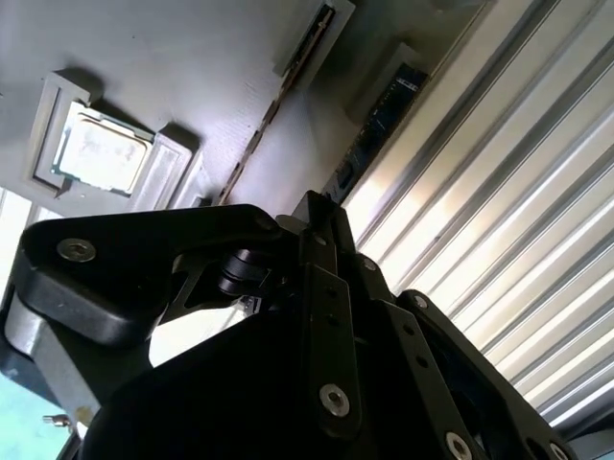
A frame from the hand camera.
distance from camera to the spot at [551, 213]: 203 mm
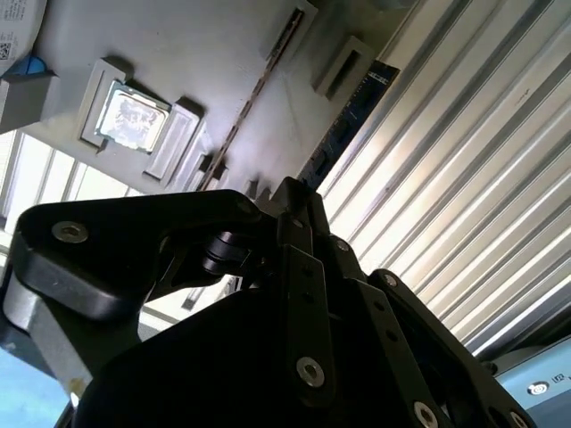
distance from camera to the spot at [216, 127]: 225 mm
